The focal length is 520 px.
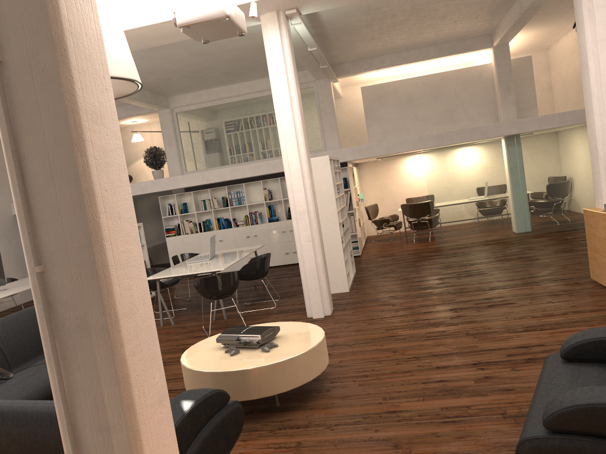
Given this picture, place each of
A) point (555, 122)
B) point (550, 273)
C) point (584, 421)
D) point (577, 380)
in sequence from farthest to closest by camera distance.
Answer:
point (555, 122), point (550, 273), point (577, 380), point (584, 421)

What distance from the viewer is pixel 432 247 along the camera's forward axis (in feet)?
46.1

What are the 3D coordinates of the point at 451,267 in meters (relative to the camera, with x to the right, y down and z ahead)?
(3.14, 0.86, 11.13)

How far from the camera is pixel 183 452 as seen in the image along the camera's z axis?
3.62 metres

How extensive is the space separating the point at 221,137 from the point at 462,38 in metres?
7.16

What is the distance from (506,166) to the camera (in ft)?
44.6

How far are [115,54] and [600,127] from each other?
22.2 feet

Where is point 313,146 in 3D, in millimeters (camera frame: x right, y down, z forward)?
(296, -2295, 15018)

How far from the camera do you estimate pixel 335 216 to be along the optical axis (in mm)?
10220

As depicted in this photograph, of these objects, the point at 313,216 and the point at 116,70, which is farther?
the point at 313,216

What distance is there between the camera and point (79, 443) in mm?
2467

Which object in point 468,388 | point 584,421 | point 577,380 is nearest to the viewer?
point 584,421

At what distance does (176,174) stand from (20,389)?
10679 millimetres

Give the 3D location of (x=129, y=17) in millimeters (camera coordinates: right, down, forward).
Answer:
(-2636, -3194, 7991)

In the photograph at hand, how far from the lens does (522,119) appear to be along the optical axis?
1302 centimetres

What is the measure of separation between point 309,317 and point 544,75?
1326 centimetres

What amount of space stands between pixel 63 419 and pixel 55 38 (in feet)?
5.69

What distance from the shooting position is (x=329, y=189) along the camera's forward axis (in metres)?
10.2

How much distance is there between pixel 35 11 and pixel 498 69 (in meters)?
13.5

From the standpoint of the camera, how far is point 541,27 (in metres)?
13.9

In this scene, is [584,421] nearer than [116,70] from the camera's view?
Yes

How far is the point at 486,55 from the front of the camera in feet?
48.8

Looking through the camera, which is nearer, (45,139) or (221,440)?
(45,139)
